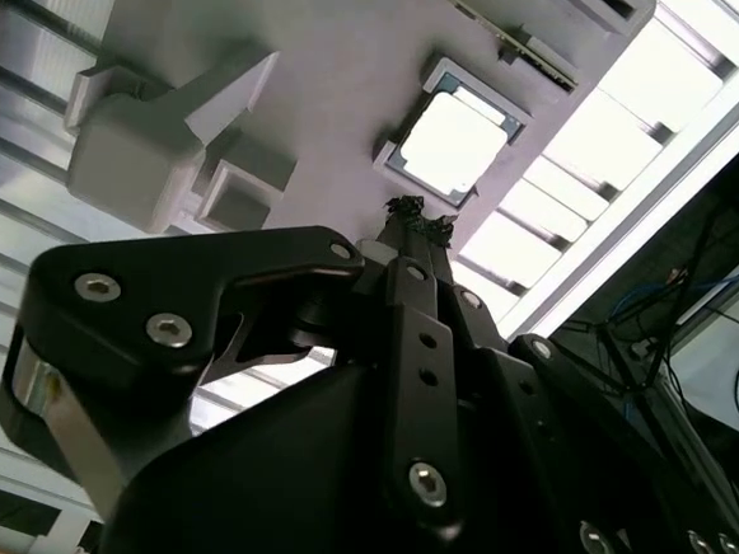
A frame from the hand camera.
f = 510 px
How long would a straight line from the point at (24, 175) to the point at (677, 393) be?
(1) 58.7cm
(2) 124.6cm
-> (2) 124.6cm
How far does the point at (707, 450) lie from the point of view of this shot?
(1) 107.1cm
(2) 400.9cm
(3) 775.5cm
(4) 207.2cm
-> (1) 107.1cm
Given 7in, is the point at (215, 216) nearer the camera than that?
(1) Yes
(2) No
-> (2) No
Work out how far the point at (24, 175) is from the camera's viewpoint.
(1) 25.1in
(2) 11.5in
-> (2) 11.5in
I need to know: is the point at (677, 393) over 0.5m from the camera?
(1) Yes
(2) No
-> (1) Yes
